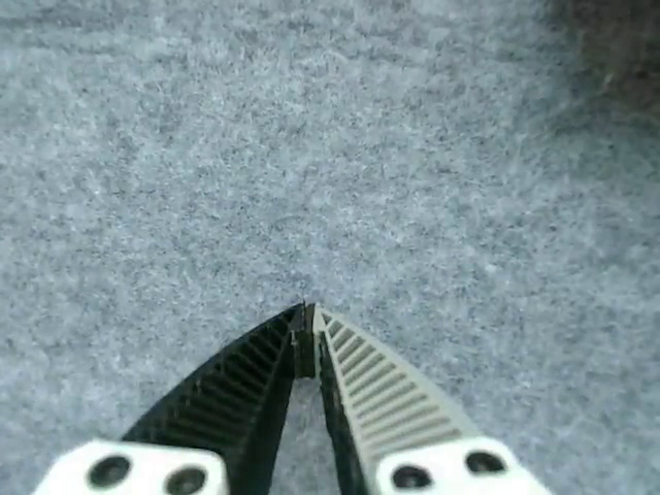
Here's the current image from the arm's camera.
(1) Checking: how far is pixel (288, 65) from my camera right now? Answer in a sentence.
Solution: Looking through the camera, pixel (288, 65) is about 11.8 centimetres away.
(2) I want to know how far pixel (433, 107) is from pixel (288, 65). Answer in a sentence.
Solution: distance from pixel (433, 107) to pixel (288, 65) is roughly 3.8 centimetres
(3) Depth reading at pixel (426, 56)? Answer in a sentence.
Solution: In camera coordinates, pixel (426, 56) has a depth of 11.6 centimetres.
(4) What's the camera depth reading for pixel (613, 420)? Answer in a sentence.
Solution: The distance between the camera and pixel (613, 420) comes out to 12.1 centimetres.
